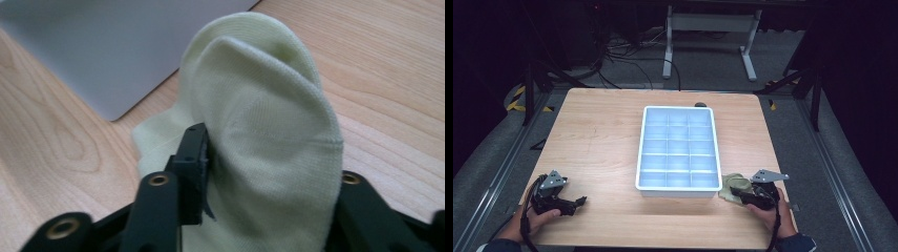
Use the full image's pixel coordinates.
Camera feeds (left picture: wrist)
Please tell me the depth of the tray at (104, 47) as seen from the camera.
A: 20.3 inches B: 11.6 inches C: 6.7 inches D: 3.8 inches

D

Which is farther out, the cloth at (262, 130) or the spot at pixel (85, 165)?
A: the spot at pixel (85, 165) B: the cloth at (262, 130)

A

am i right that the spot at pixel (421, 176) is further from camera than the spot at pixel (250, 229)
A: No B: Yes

B

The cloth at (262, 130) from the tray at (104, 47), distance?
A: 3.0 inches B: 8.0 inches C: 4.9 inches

A

